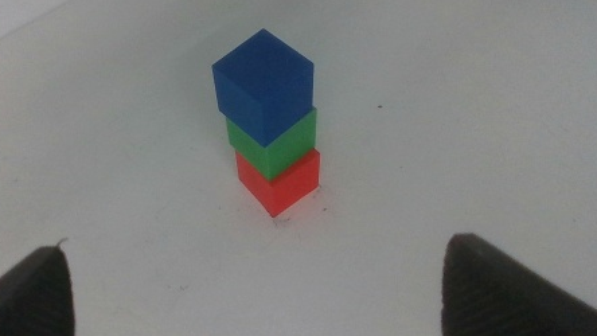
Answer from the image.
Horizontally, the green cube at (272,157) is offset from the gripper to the right.
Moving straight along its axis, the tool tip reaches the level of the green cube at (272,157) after 30.9 cm.
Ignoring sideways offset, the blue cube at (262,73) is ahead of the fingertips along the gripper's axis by 29.1 cm.
